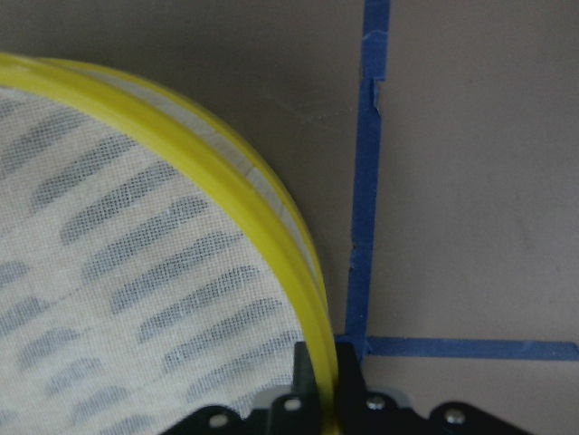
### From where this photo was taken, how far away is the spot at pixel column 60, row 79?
approx. 4.2in

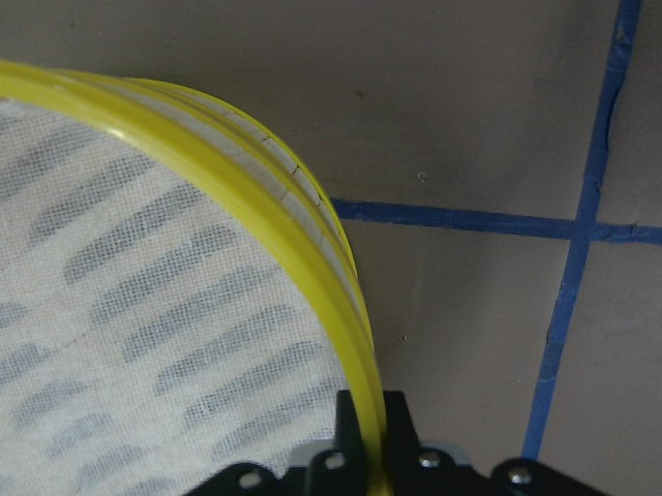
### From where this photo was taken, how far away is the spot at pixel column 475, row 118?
approx. 9.0in

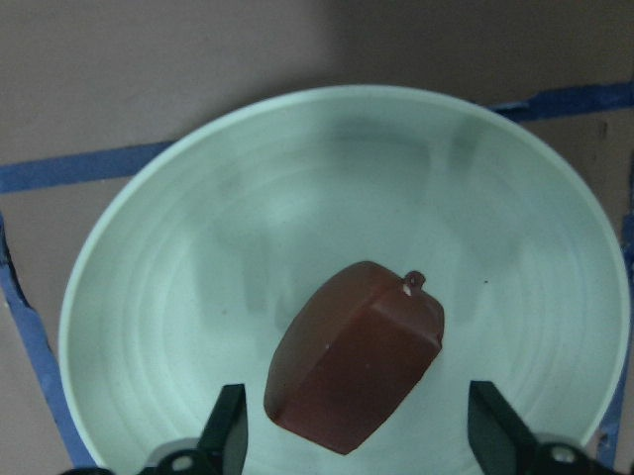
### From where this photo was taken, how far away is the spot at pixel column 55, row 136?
approx. 6.0in

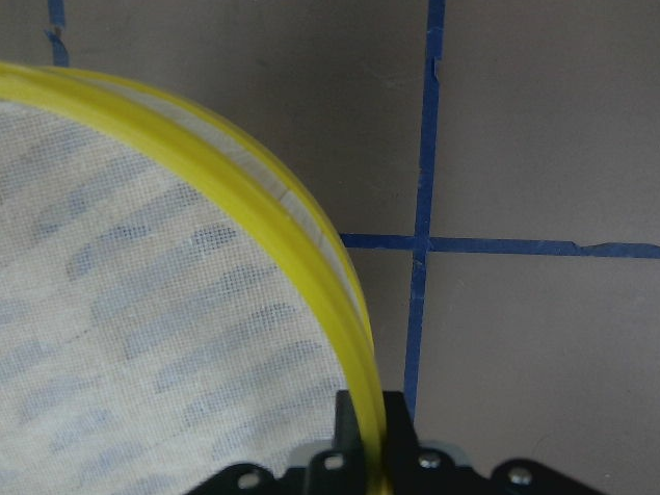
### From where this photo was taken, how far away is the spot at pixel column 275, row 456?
approx. 6.7in

